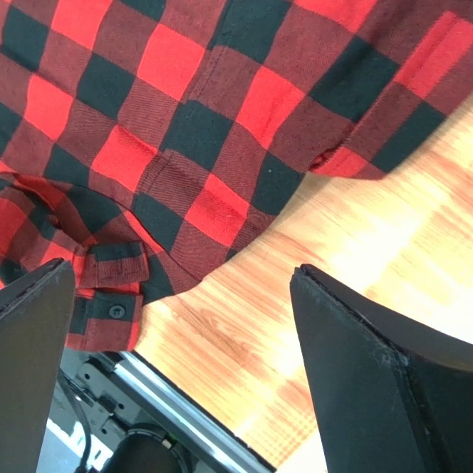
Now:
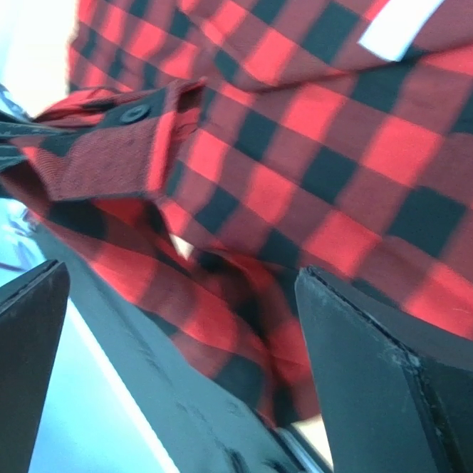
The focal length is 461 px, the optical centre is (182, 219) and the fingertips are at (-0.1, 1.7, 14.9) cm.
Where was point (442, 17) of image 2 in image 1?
out of view
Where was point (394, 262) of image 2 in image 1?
[171, 175]
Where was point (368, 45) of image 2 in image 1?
out of view
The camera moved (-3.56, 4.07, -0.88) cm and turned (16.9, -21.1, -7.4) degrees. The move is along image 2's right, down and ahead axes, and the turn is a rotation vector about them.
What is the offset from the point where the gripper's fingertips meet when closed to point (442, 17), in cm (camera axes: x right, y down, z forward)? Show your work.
Match in image 1: out of view, so can't triangulate
Depth by eye ≈ 27.9 cm
Right of the camera ≈ 15.9 cm
Down from the camera ≈ -12.4 cm
From the fingertips = (right, down, depth) - fingertips = (15.9, -12.4, 27.9) - (-0.1, 1.7, 14.9) = (16.0, -14.1, 13.0) cm
Between the fingers? no
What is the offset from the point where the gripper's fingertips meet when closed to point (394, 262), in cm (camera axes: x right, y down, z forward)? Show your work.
Match in image 1: (171, 175)
Lens distortion: small
Corrected for the turn = (171, 175) rotated by (-16.9, 21.1, 7.4) degrees = (346, 326)
Parallax in y = 326 - 262 = 64 px
Pixels from centre = 326 - 219 = 107 px
Depth = (focal length * move down - pixels from centre * move ahead) / parallax = (461 * 4.07 - 107 * (-0.88)) / 64 = (1876.27 - (-94.16)) / 64 = 1970.43 / 64 = 30.8 cm
Right of the camera = (x - centre x) * depth / focal length = (394 - 182) * 30.8 / 461 = 14.2 cm
Down from the camera = (y - centre y) * depth / focal length = (262 - 219) * 30.8 / 461 = 2.9 cm
From the fingertips = (right, down, depth) - fingertips = (14.2, 2.9, 30.8) - (-0.1, 1.7, 14.9) = (14.3, 1.2, 15.9) cm
Between the fingers? no
